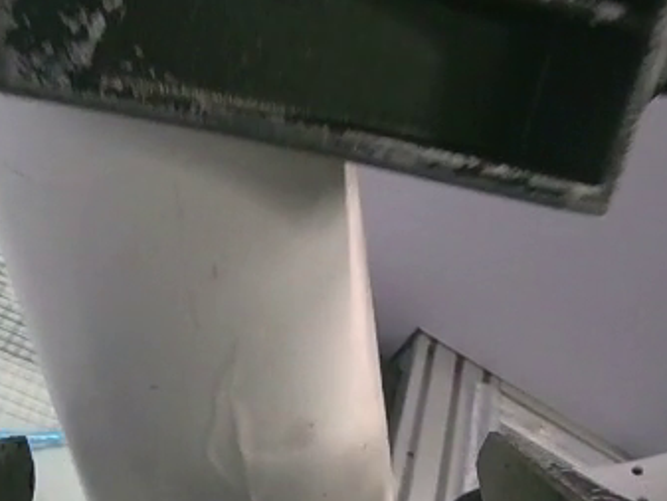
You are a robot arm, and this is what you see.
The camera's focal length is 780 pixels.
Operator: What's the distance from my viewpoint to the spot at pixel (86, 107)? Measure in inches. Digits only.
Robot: 3.9
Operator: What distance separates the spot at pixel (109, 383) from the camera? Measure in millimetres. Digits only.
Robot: 127
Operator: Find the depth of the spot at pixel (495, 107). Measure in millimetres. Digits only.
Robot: 112
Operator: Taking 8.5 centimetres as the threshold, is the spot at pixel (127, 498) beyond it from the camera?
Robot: Yes
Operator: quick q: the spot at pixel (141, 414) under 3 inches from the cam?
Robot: No
